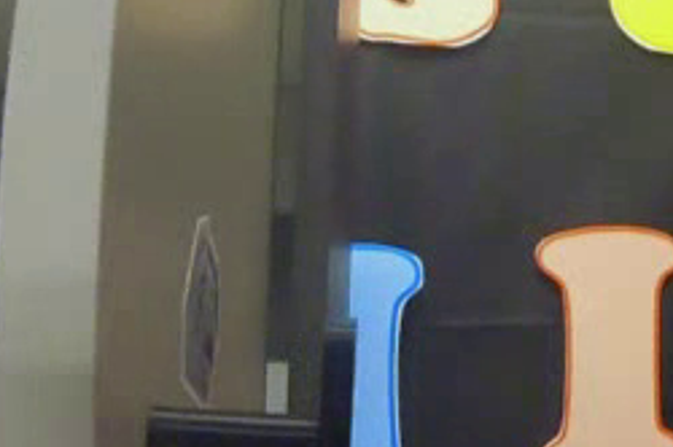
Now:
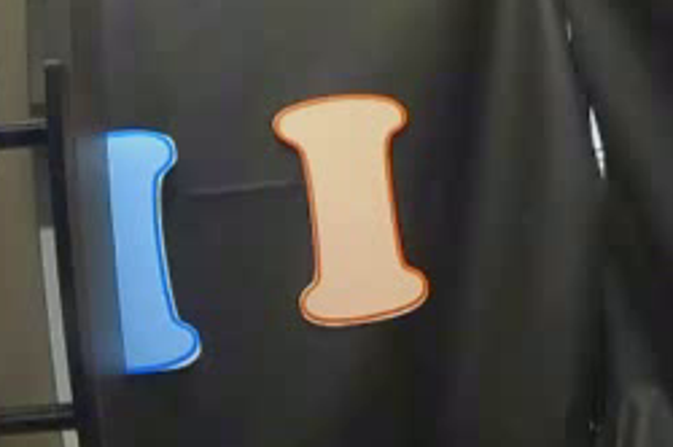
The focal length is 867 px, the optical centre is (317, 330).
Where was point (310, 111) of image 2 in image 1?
[578, 241]
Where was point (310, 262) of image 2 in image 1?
[558, 413]
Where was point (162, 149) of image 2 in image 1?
[408, 270]
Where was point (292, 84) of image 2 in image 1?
[559, 208]
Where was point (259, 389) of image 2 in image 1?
out of view
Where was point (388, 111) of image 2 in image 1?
[665, 249]
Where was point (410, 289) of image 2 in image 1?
out of view
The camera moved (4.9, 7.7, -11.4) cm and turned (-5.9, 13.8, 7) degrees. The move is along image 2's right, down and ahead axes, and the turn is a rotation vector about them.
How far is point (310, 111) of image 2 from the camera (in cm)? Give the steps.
Match in image 1: (578, 241)
Lens distortion: too large to triangulate
Estimated depth ≈ 108.2 cm
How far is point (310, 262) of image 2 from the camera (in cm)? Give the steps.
Match in image 1: (558, 413)
Lens distortion: too large to triangulate
Estimated depth ≈ 110.6 cm
